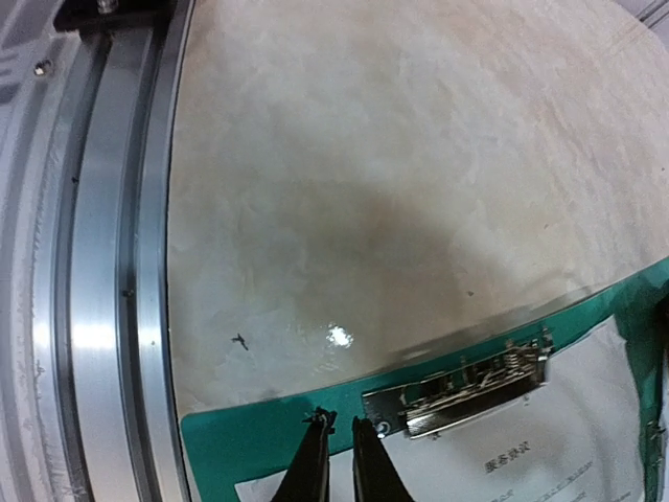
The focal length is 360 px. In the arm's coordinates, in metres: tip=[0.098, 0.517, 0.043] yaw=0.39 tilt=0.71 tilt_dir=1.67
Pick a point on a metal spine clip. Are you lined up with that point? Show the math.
Metal spine clip: at (431, 405)
Spot straight below the gripper: (319, 412)
Gap right in the image ≈ 0.045 m
Gap up in the image ≈ -0.001 m
Image right, in the arm's axes = (cos(yaw), sin(yaw)) = (cos(0.39), sin(0.39)) = (0.925, 0.380)
Image up, in the arm's axes = (-sin(yaw), cos(yaw)) = (-0.380, 0.925)
Move = gap right * image right + gap up * image up = 0.045 * (0.925, 0.380) + (-0.001) * (-0.380, 0.925) = (0.042, 0.016) m
New position = tip + move = (0.098, 0.517) + (0.042, 0.016) = (0.140, 0.533) m
Length of the move = sqrt(0.042^2 + 0.016^2) = 0.045 m
Lined up (within 0.02 m)? 0.045 >= 0.02, so no
